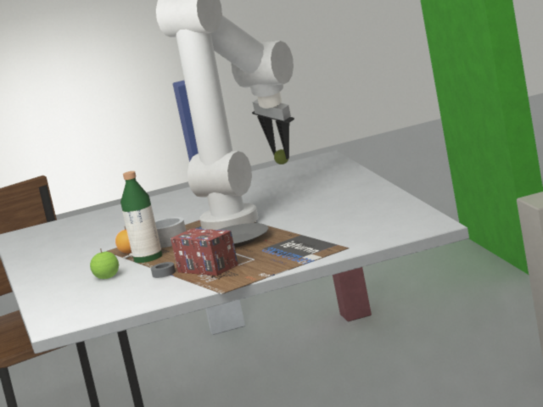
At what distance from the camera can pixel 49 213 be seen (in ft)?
16.63

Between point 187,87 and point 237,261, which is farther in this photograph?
point 187,87

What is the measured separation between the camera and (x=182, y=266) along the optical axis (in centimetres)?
367.5

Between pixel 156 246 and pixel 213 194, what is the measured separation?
0.22 metres

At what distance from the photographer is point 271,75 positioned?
4035 millimetres

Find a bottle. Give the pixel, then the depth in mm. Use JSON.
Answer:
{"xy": [139, 220], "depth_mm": 3806}

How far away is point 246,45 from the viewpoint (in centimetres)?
399.0

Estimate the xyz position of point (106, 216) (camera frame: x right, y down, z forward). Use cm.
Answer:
(-44.3, 3.5, 436.4)

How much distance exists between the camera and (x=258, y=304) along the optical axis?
20.280 feet

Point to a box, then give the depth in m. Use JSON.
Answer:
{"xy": [204, 252], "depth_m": 3.608}

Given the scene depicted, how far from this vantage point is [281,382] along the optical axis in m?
5.32

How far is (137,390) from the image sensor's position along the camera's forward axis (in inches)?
191.57

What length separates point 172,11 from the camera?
3857 millimetres

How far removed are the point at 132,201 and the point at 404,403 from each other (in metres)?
1.50

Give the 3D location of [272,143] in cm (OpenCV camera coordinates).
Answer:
(0.3, -15.5, 422.2)

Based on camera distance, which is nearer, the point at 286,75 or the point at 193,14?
the point at 193,14

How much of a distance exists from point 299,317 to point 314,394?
0.80 metres

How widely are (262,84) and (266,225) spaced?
0.41 meters

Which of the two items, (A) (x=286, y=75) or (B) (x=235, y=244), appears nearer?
(B) (x=235, y=244)
